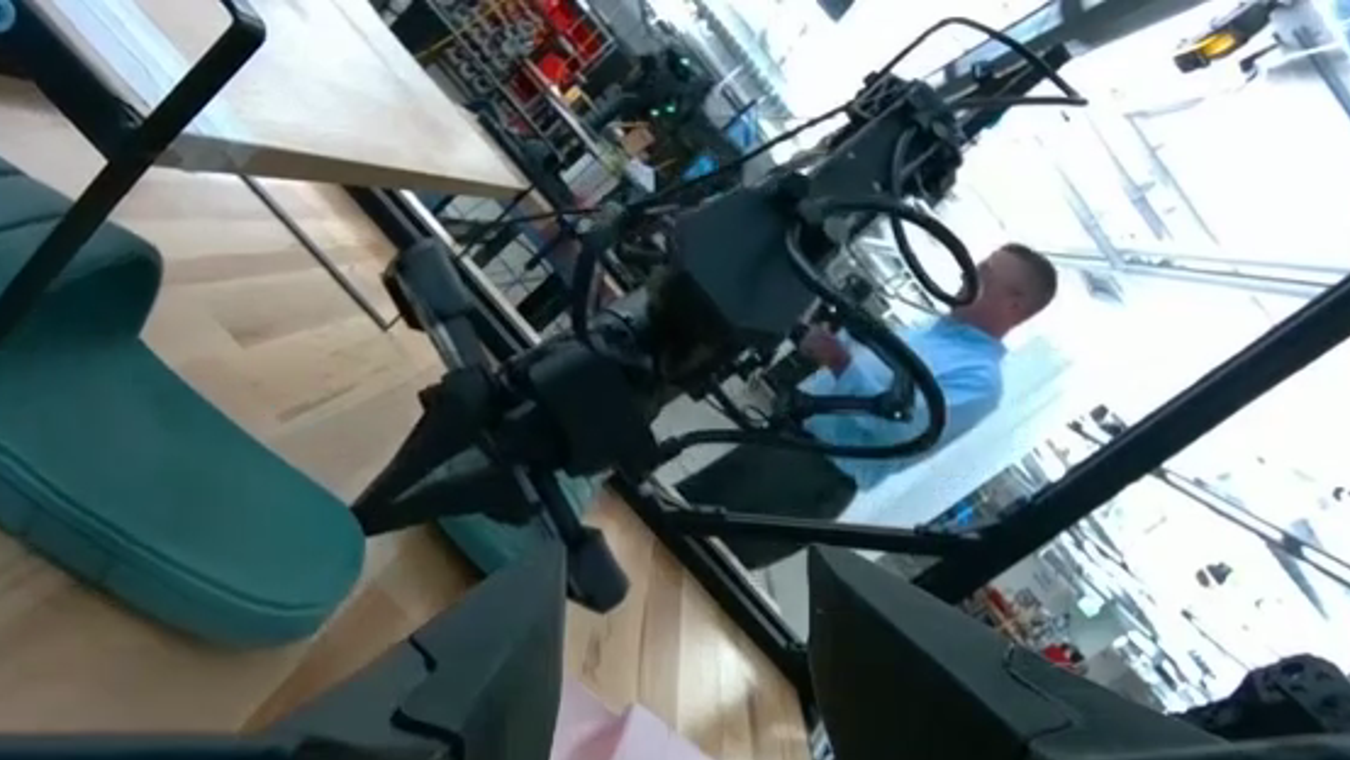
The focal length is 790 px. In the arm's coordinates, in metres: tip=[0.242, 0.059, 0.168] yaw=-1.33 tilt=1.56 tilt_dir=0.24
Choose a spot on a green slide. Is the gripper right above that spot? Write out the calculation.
Green slide: pixel (74, 427)
Where the gripper would land: below the image
Error right in the image ≈ -0.105 m
Error up in the image ≈ 0.134 m
Image right, in the arm's axes = (cos(yaw), sin(yaw)) = (cos(-1.33), sin(-1.33)) = (0.238, -0.971)
Image up, in the arm's axes = (-sin(yaw), cos(yaw)) = (0.971, 0.238)
Move = error right × image right + error up × image up = -0.105 × (0.238, -0.971) + 0.134 × (0.971, 0.238) = (0.105, 0.134) m
Goal = tip + move = (0.242, 0.059) + (0.105, 0.134) = (0.347, 0.193) m
Length of the move = √(0.105² + 0.134²) = 0.170 m
Lined up (within 0.02 m)? 0.170 ≥ 0.02, so no
